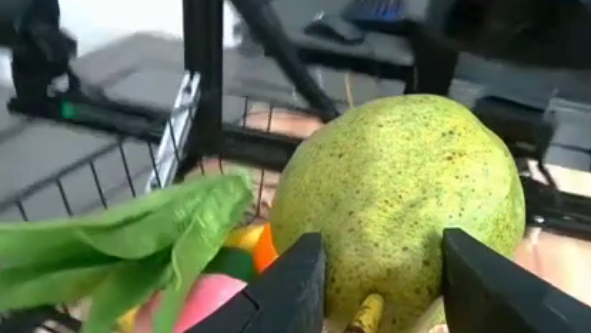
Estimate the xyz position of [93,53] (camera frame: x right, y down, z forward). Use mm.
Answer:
(-1290, -728, 3113)

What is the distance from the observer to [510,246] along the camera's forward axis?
11.5 cm

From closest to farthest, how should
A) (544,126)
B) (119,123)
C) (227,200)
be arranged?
(227,200) < (544,126) < (119,123)

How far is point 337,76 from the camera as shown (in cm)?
89.3

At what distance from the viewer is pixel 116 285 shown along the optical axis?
9.21 inches

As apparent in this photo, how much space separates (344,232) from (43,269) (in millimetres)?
187

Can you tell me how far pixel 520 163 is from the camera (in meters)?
0.50

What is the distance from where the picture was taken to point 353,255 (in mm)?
101

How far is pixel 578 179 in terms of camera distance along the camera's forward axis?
0.60m

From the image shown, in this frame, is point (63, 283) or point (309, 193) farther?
point (63, 283)

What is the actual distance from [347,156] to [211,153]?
1.605 ft

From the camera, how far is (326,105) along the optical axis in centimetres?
54.3

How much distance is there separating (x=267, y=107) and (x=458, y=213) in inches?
23.87

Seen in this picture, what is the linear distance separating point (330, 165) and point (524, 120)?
1.346 ft

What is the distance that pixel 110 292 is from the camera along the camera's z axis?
0.753ft

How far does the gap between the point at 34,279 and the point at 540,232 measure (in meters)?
0.49

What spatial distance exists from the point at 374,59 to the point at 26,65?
1.794 feet

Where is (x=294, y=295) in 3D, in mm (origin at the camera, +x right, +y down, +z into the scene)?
(0, 20, 72)

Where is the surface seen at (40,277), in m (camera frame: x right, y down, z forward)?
(-0.116, 0.051, 0.224)

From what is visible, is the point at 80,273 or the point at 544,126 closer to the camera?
the point at 80,273

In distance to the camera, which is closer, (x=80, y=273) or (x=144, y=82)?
(x=80, y=273)

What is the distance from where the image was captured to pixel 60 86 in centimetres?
65.8

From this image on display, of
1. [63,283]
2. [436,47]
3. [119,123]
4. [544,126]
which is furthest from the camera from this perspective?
[436,47]
